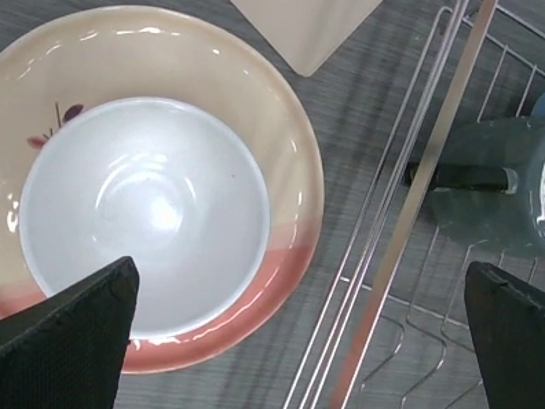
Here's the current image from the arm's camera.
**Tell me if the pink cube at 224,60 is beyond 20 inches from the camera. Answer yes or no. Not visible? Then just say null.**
null

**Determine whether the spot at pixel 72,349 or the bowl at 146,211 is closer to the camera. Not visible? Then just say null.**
spot at pixel 72,349

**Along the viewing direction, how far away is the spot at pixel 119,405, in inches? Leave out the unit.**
12.9

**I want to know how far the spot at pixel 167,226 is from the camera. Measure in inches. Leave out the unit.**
12.7

